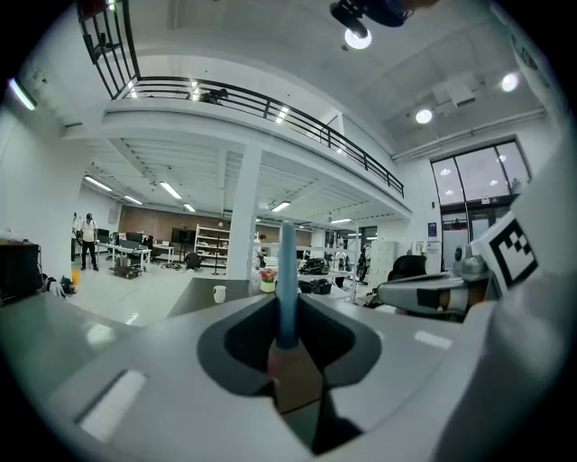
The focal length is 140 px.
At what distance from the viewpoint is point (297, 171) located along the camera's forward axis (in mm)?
2041

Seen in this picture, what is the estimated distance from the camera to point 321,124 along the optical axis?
2.288 meters

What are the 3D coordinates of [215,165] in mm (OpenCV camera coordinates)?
(-1414, -1291, 2360)

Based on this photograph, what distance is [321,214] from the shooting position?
535.4 centimetres

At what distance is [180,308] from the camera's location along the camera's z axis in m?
0.555

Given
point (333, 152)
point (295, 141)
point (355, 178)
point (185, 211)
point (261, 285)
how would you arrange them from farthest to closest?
point (185, 211) > point (355, 178) > point (333, 152) > point (295, 141) > point (261, 285)

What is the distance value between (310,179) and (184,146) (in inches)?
95.56

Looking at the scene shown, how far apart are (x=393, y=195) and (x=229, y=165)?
3952 mm

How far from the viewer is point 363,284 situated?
4948mm

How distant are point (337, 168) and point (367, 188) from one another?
900 millimetres

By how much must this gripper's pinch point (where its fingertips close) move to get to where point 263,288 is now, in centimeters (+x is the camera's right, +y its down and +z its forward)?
(-19.3, 40.9, 92.9)

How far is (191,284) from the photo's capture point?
3.027 feet

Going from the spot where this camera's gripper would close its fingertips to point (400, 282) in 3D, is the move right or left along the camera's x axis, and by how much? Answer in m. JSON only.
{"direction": "right", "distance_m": 0.124}

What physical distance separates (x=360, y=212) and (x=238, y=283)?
15.744 ft

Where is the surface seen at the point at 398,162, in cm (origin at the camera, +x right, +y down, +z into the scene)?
(453.3, -275.6, 425.1)

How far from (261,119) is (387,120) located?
478.4 cm

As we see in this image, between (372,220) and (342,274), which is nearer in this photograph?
(342,274)

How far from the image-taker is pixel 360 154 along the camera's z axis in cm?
291.1

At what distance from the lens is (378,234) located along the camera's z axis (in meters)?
4.917

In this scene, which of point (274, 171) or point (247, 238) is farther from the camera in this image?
point (274, 171)

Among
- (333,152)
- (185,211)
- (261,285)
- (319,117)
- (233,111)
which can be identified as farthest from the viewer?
(185,211)

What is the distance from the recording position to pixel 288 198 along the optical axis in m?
3.809

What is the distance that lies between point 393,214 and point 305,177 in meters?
3.801

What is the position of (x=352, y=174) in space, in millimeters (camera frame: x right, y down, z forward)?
(1243, -1060, 2307)

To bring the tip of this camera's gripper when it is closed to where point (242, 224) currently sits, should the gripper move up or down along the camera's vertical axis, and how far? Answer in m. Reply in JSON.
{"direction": "up", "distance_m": 0.125}

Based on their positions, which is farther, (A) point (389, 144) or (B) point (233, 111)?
(A) point (389, 144)

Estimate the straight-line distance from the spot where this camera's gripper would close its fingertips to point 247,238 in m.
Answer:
1.389
